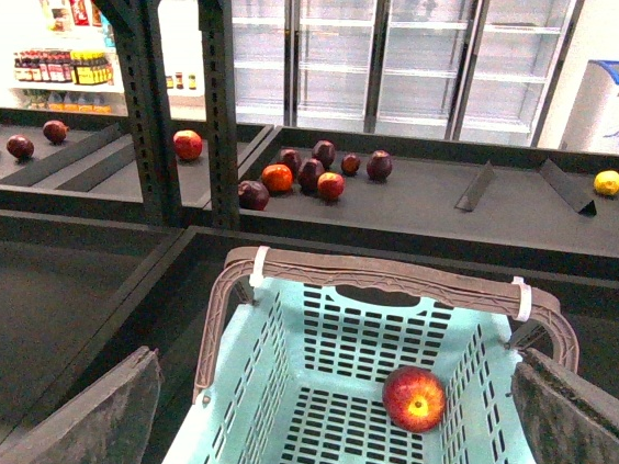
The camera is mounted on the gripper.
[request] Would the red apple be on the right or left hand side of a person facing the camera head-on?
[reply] left
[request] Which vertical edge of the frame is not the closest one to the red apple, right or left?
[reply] left
